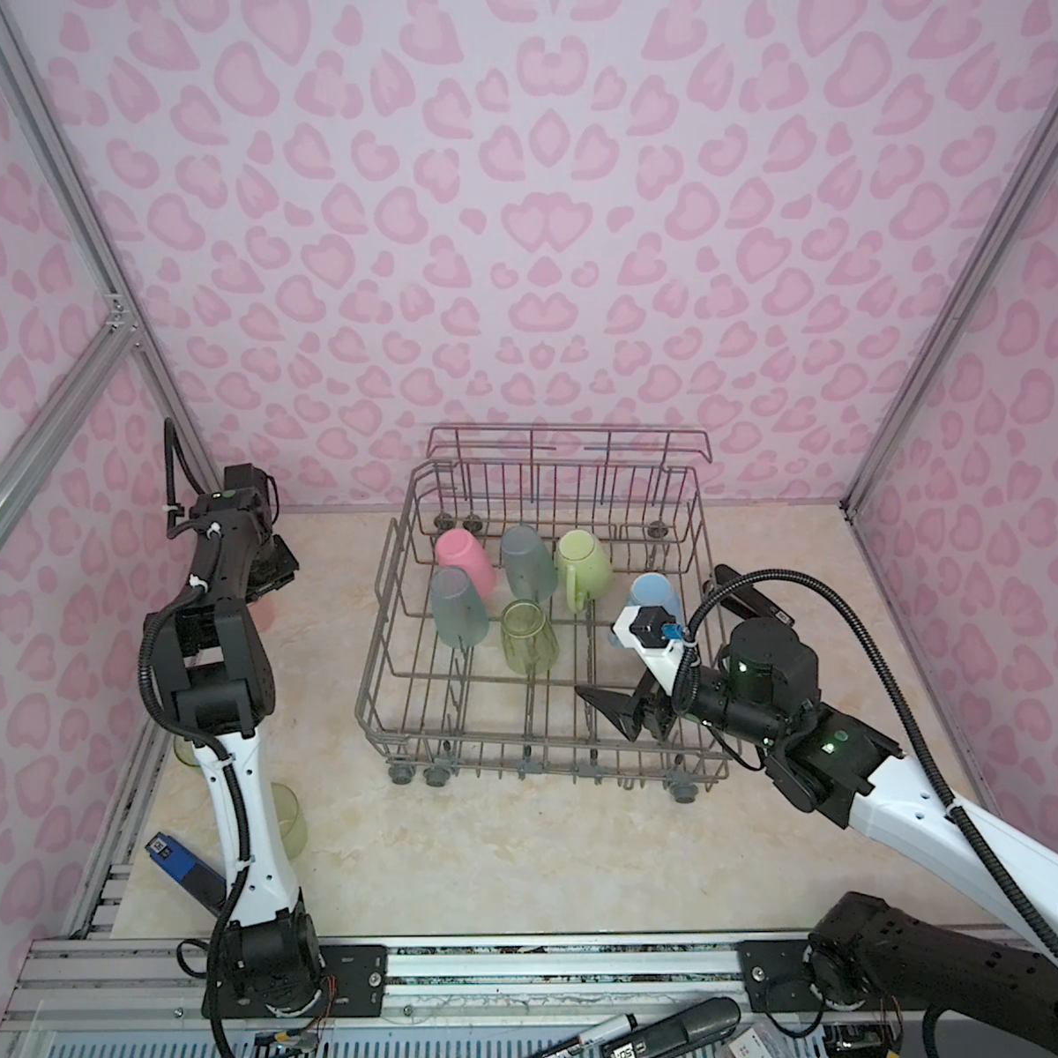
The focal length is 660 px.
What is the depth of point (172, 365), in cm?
102.7
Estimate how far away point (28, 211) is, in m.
0.777
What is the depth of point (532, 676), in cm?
96.4
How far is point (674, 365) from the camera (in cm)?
105.1
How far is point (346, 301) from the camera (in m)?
0.961
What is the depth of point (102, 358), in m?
0.864
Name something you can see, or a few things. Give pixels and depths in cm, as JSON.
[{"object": "green transparent glass cup", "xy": [527, 637], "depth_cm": 90.9}, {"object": "pink plastic cup", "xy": [458, 547], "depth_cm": 98.2}, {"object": "cream green-handled mug", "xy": [584, 564], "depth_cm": 97.0}, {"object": "teal textured plastic cup", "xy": [531, 571], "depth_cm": 101.1}, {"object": "grey wire dish rack", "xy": [510, 567], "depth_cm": 101.7}]
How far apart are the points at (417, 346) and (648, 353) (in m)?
0.360
